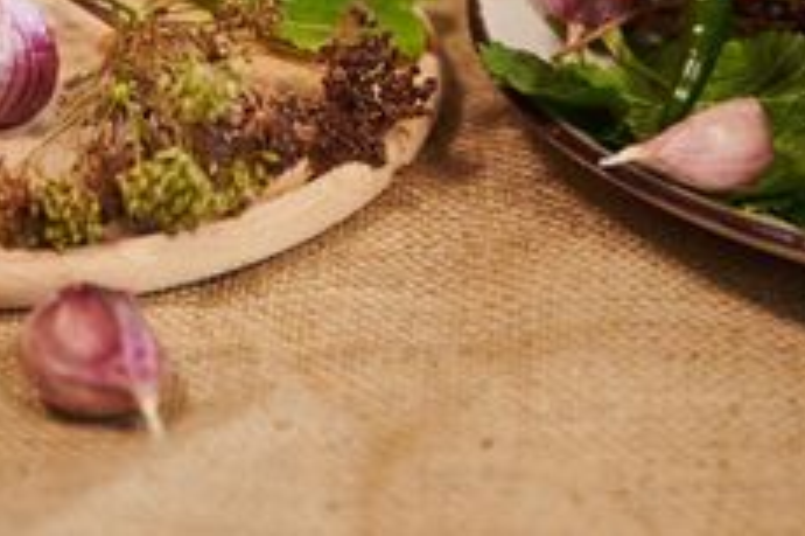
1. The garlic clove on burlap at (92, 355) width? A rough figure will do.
1 inch
